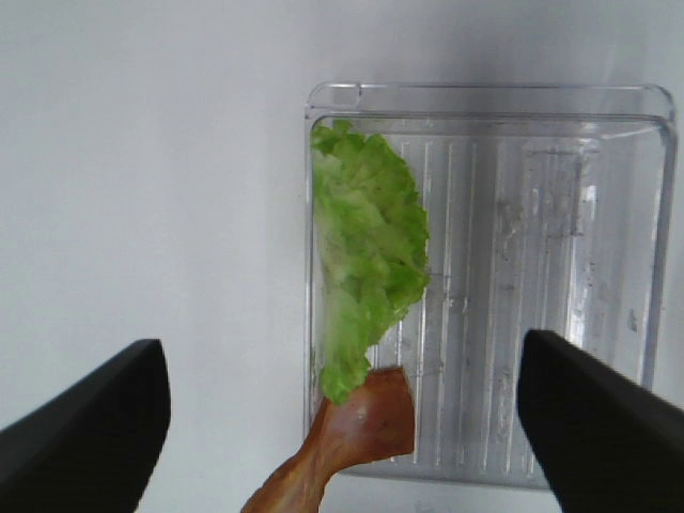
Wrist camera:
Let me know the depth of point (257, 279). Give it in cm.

26.1 centimetres.

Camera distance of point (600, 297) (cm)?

24.4 centimetres.

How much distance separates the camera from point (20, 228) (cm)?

26.9 centimetres.

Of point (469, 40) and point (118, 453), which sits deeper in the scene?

Point (469, 40).

